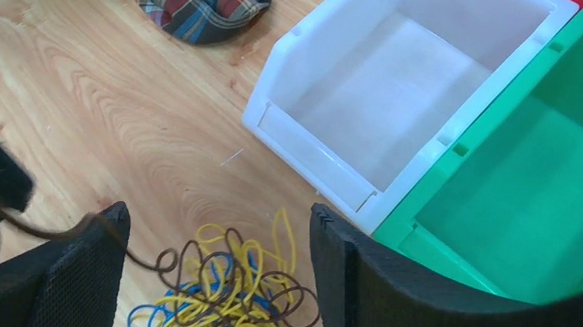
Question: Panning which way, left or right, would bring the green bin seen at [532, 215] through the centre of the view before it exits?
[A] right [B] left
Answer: A

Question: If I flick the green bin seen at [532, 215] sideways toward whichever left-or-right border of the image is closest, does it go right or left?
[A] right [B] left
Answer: A

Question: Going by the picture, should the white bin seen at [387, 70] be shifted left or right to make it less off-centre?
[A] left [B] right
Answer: A

